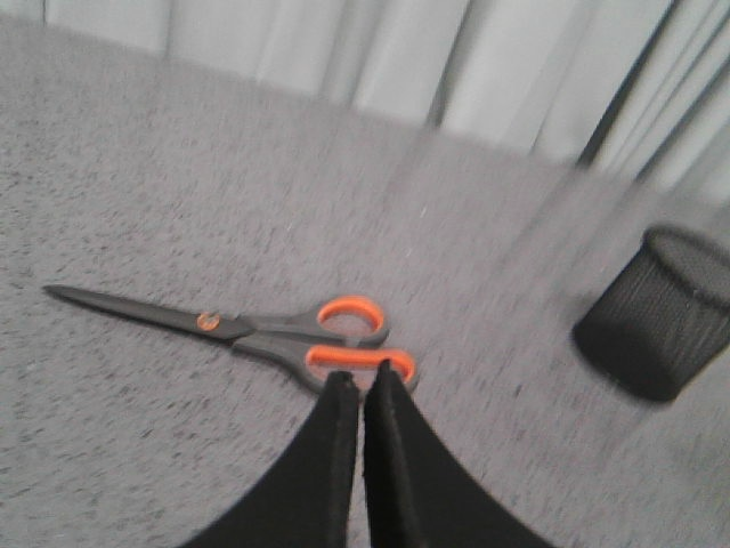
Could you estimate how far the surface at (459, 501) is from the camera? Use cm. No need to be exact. 7 cm
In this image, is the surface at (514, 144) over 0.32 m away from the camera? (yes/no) Yes
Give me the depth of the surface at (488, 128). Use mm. 676 mm
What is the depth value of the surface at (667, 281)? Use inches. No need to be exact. 14 in
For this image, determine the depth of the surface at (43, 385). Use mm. 245 mm
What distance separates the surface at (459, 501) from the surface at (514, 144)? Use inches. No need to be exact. 26 in
